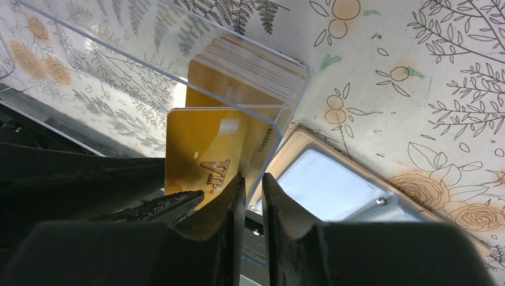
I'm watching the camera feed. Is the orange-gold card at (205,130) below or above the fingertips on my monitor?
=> above
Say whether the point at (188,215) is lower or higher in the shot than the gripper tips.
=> lower
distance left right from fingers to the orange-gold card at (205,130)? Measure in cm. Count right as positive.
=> -2.0
